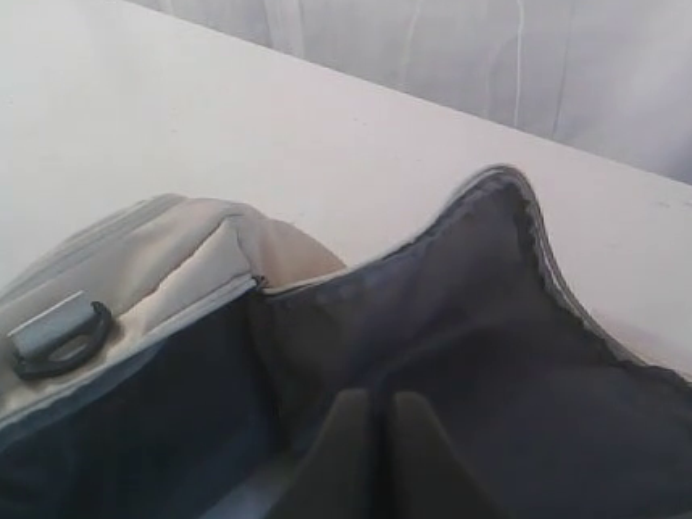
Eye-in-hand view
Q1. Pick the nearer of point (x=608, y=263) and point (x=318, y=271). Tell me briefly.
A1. Point (x=318, y=271) is closer.

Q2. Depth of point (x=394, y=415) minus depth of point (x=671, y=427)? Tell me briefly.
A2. That's about -34 centimeters.

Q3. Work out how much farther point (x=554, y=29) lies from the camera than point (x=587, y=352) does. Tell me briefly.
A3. It's 28 centimeters farther away.

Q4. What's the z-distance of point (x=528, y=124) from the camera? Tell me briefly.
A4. Roughly 88 centimeters.

